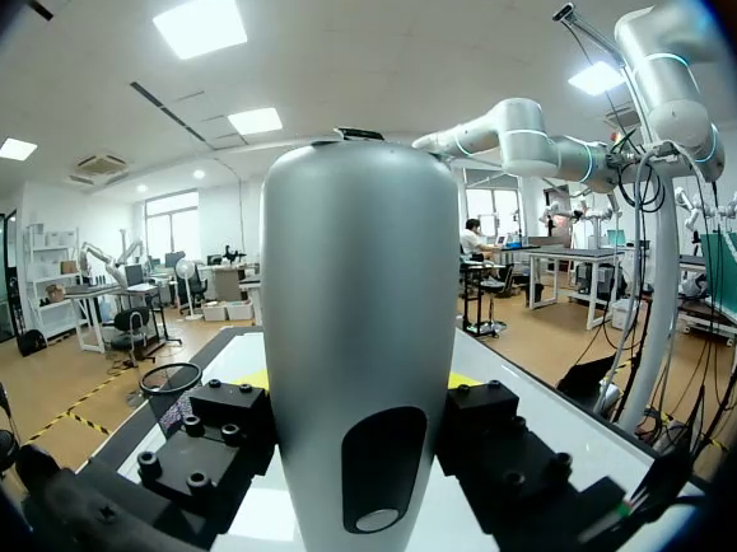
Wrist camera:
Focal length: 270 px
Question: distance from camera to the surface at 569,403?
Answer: The surface at 569,403 has a depth from the camera of 26.5 centimeters.

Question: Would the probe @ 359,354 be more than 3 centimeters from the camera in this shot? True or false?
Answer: True

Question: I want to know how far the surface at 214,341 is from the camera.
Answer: Measured from the camera, the surface at 214,341 is 64.1 centimeters away.

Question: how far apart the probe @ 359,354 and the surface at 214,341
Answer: The 3D distance between the probe @ 359,354 and the surface at 214,341 comes to 73.5 centimeters.

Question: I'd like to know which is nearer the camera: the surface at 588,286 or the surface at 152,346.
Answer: Between the surface at 588,286 and the surface at 152,346, the one more in the foreground is the surface at 152,346.

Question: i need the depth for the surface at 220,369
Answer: The picture puts the surface at 220,369 at a depth of 46.4 centimeters.

